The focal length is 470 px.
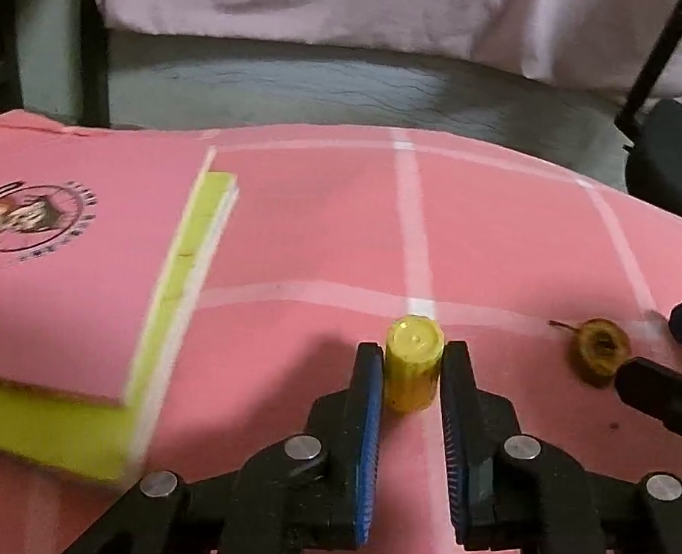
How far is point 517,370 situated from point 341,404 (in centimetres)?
7.9

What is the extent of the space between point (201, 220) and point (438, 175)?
0.357 feet

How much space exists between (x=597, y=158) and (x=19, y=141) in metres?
1.120

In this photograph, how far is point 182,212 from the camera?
162 mm

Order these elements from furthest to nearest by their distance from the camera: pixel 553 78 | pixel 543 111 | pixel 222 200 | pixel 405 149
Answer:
pixel 543 111, pixel 553 78, pixel 405 149, pixel 222 200

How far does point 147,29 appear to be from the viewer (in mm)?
761

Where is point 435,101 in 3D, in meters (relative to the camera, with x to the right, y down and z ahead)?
(0.193, -0.367, 0.923)

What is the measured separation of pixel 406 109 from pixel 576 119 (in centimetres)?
38.5

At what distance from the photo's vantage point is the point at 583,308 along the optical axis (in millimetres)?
172

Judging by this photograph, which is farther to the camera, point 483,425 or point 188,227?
point 188,227

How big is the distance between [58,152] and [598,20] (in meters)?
0.910

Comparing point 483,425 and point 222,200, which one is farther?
point 222,200

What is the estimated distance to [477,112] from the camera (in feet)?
3.041

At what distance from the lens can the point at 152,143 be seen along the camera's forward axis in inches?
7.81

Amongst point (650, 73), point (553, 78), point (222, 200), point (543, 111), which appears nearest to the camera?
point (222, 200)

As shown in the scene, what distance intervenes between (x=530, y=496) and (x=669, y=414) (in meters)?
0.087

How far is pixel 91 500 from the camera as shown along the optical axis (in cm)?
9.7

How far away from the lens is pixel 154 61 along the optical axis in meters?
0.886

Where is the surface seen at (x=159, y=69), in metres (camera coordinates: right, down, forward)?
(-0.411, -0.438, 0.902)

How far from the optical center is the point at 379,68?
2.886 ft

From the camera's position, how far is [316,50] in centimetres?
86.1

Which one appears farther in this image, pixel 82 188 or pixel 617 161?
pixel 617 161

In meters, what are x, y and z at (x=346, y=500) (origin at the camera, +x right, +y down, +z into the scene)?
(0.000, 0.037, 0.072)
